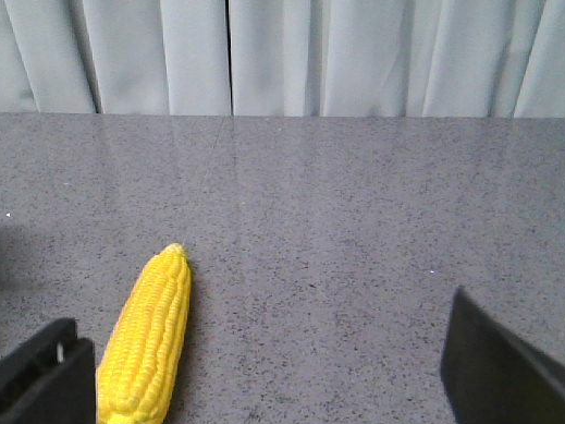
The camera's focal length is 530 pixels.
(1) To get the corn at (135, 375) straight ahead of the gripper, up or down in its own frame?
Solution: down
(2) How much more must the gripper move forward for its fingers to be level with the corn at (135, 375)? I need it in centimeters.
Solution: 17.1 cm
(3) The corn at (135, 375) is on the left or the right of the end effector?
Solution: left
